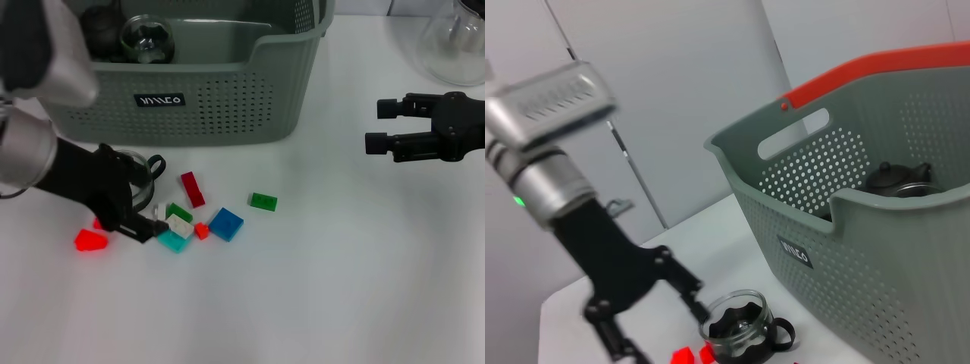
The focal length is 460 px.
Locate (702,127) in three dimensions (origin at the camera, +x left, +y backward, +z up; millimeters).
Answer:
(54, -826, 103)

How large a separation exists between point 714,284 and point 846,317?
0.840ft

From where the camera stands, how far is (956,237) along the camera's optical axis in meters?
0.24

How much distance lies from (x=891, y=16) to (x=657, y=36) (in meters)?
0.36

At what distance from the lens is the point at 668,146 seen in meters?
0.81

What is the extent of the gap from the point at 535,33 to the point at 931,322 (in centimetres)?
65.6

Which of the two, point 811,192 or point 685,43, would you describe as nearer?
point 811,192

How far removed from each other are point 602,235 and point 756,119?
0.823 ft

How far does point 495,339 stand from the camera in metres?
0.79

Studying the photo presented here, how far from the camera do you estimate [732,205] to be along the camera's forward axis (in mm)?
821

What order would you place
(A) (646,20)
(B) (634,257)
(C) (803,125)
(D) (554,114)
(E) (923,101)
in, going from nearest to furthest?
(D) (554,114) → (B) (634,257) → (E) (923,101) → (A) (646,20) → (C) (803,125)

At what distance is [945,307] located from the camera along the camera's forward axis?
0.27m

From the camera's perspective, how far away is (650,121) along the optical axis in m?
0.79

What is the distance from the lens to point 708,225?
78.7cm

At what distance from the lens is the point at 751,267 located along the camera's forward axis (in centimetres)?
61.4

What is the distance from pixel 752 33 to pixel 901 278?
629 mm

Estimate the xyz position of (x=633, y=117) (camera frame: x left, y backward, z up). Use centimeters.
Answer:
(16.6, -77.4, 11.2)

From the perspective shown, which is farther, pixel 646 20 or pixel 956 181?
pixel 646 20

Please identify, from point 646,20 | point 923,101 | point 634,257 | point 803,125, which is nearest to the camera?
point 634,257

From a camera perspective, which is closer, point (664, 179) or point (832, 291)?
point (832, 291)

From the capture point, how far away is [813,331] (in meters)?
0.47

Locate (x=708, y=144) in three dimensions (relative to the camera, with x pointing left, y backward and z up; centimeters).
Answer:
(2.6, -50.6, 4.5)

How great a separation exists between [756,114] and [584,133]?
0.33m
